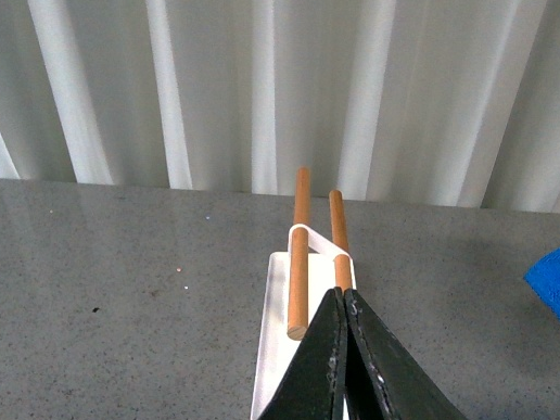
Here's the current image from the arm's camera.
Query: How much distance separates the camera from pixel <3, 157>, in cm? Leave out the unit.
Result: 72.5
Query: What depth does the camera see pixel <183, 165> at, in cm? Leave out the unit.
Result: 70.0
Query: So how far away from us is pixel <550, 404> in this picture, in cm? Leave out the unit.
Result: 39.6
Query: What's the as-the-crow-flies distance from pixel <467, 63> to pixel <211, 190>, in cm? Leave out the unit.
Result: 44.2
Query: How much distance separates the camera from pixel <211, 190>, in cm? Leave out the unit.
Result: 74.1
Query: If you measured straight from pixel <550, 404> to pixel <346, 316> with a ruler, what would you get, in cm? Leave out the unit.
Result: 42.6
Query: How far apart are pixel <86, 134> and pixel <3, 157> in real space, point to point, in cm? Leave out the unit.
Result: 16.2
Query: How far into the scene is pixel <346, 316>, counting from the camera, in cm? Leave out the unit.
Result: 8.7
